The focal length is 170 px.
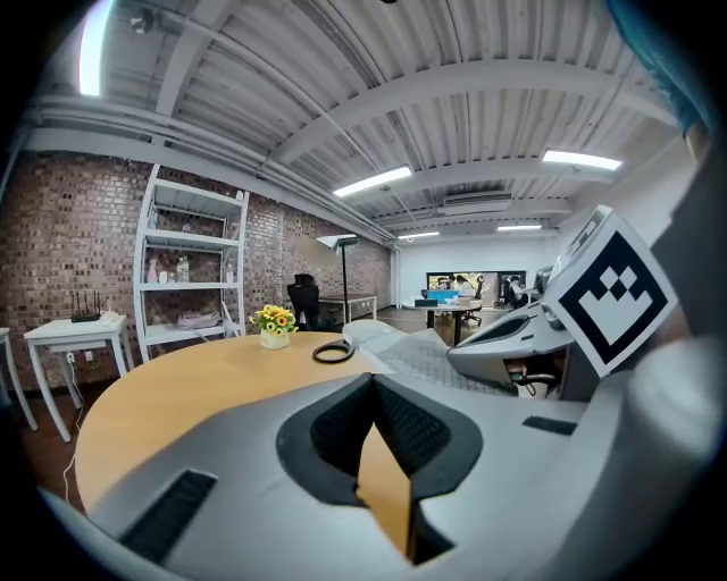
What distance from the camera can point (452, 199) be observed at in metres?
3.192

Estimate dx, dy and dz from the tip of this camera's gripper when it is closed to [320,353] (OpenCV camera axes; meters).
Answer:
(-0.185, 0.215, 0.523)

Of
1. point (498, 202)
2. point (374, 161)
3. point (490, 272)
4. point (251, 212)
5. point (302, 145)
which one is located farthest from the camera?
point (490, 272)

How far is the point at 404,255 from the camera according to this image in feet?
21.340

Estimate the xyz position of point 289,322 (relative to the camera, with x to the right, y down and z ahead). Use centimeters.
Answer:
(-33.1, 16.3, 69.2)

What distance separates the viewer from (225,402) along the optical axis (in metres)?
0.288

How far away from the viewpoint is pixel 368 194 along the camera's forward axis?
3.195 metres

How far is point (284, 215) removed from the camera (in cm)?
266.5

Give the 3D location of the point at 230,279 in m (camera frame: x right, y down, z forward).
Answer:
(-1.423, -0.054, 1.522)

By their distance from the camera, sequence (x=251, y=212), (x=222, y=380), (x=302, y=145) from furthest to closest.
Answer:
(x=251, y=212) → (x=302, y=145) → (x=222, y=380)

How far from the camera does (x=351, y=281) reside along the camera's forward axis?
4.484 m

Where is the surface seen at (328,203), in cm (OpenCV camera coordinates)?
(-72.1, -157.1, 309.7)

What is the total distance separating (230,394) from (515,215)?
649.4 cm

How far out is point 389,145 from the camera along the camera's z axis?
2.084 meters

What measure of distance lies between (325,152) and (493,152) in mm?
2626

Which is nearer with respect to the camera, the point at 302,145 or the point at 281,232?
the point at 302,145

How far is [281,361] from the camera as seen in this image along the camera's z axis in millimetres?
546

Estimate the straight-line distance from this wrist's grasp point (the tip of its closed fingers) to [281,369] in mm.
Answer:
521

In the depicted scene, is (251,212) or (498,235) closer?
(251,212)

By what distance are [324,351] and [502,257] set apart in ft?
21.120

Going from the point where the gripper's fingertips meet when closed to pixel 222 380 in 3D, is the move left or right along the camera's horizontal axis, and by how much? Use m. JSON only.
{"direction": "left", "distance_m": 0.424}

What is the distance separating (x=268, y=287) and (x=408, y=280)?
5.156m

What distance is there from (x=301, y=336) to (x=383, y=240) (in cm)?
569.2

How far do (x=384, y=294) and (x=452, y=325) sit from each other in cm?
300.3

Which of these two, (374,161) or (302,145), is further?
(374,161)

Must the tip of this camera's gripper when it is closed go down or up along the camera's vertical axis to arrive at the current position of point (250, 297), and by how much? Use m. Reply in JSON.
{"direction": "down", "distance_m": 0.135}

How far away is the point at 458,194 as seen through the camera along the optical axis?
336.2 centimetres
